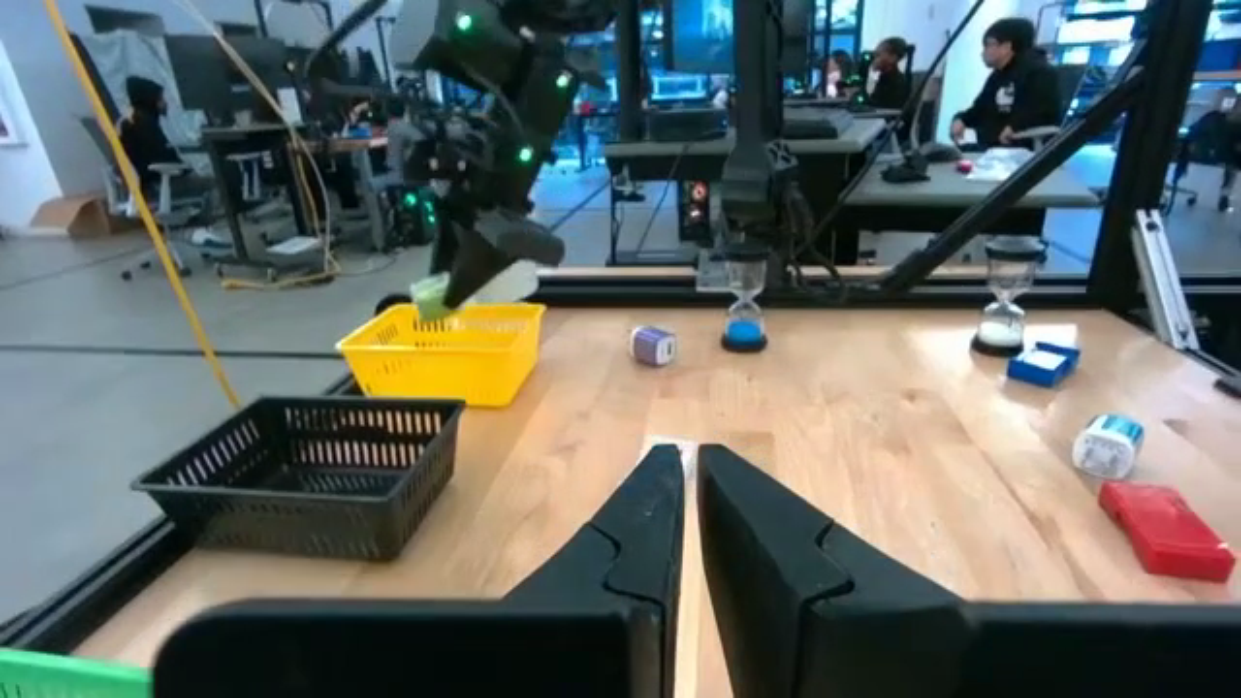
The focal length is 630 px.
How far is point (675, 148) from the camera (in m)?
1.080
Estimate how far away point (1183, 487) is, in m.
0.380
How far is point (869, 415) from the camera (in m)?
0.481
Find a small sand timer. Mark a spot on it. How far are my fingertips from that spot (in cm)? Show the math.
Where the fingertips would meet: at (684, 465), depth ≈ 11.0 cm
Small sand timer: at (1015, 253), depth ≈ 53.5 cm
Forward = object depth - fingertip depth = 53.5 - 11.0 = 42.5 cm
Right of the fingertips ≈ 32.4 cm
Down from the fingertips ≈ -10.7 cm
Straight-line distance = √(forward² + right² + down²) = √(42.5² + 32.4² + (-10.7)²) = 54.5 cm
